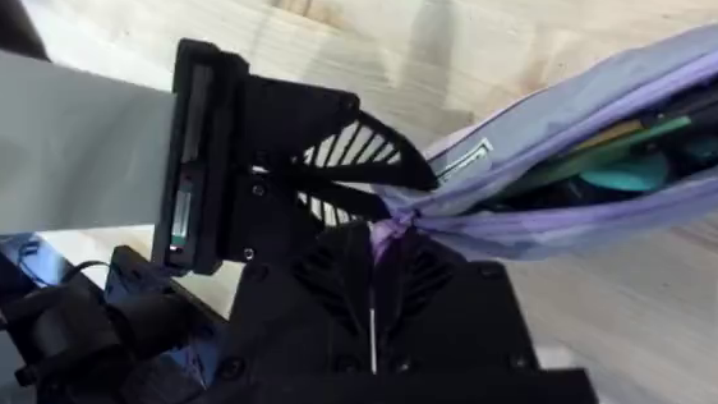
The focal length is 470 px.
How far off is the spot at pixel (198, 88) from whoever took this picture? 18.7 cm.
In terms of distance to the camera, which is greater: the spot at pixel (653, 35) or the spot at pixel (431, 64)? The spot at pixel (431, 64).
Tell me which of the spot at pixel (377, 201) and the spot at pixel (584, 340) is more distant from the lens. The spot at pixel (584, 340).
